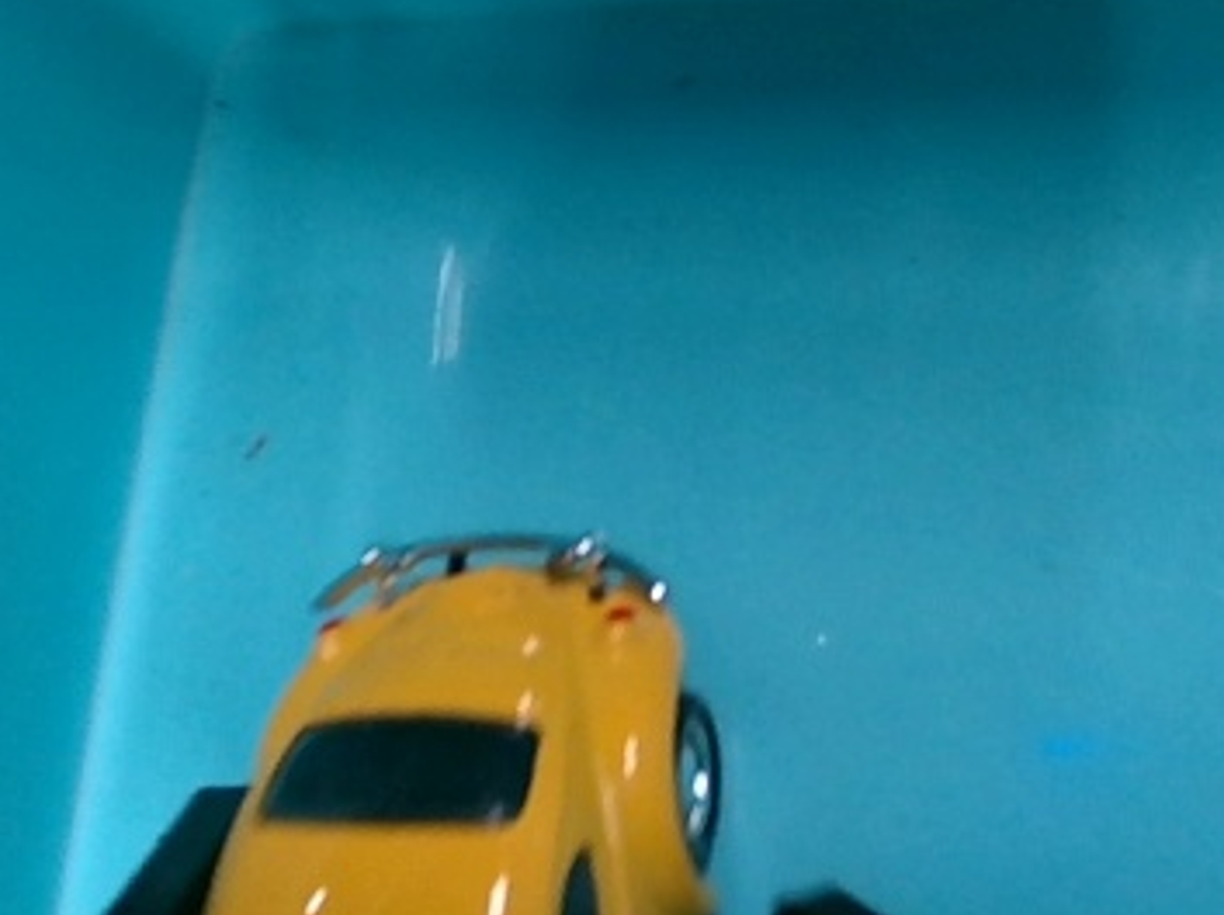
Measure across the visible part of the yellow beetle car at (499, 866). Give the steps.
Actual span: about 4.3 cm
Opposite edges: (220, 866), (705, 866)
Span in the image = 705 - 220 = 485 px
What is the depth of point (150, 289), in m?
0.173
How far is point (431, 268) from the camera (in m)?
0.174
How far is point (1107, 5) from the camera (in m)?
0.153
